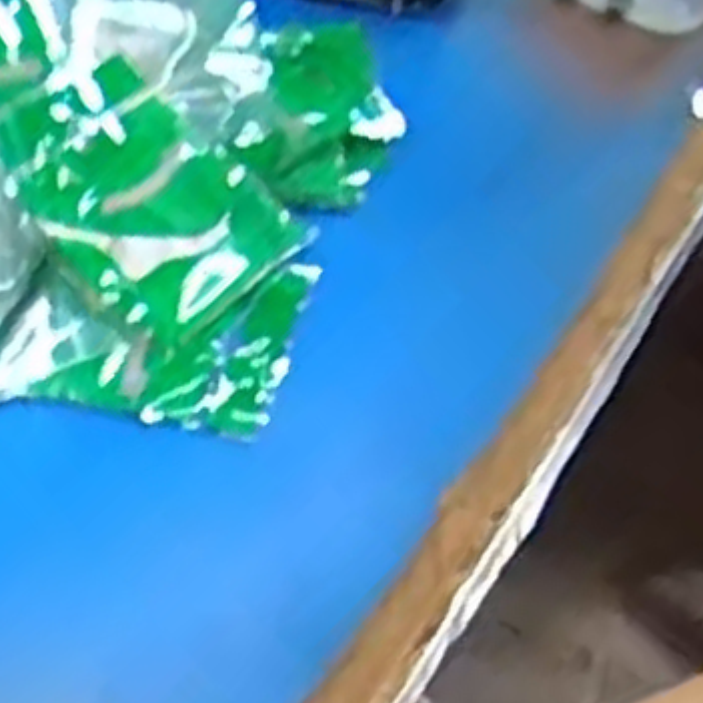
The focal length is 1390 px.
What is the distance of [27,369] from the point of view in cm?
59.7

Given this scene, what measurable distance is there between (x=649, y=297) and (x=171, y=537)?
0.279 meters

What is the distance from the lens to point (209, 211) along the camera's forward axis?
665mm

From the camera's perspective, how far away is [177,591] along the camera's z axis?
531mm

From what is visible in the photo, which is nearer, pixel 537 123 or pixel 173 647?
pixel 173 647

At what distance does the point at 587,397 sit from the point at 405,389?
0.085 m

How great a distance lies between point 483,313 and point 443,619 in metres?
0.163

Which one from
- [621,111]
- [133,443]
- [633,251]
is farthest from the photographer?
[621,111]

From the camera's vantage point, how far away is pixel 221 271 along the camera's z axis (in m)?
0.651

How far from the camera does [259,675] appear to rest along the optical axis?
0.500 metres

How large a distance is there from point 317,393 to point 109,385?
0.091 meters

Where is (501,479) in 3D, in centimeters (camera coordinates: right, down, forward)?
(6.3, 5.4, 58.1)

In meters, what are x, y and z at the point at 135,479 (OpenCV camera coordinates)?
(-0.088, 0.052, 0.562)

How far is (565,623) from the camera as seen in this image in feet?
4.668

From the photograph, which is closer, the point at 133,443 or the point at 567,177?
the point at 133,443

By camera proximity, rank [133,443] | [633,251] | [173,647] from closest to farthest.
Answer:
1. [173,647]
2. [133,443]
3. [633,251]

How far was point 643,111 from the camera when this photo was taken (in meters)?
0.775

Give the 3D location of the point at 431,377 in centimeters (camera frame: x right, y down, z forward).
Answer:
(3.5, 1.2, 62.0)

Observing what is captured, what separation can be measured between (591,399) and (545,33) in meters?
0.286

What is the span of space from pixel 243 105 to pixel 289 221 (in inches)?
3.32

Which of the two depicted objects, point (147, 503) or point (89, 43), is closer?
point (147, 503)

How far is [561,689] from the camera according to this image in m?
1.387

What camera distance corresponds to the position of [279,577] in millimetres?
534
